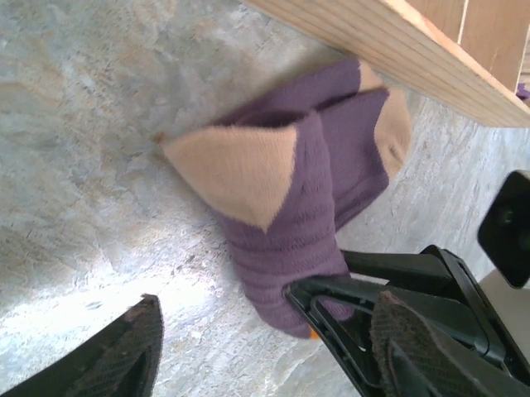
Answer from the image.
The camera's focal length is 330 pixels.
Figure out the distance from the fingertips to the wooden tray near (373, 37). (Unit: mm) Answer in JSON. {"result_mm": 134}
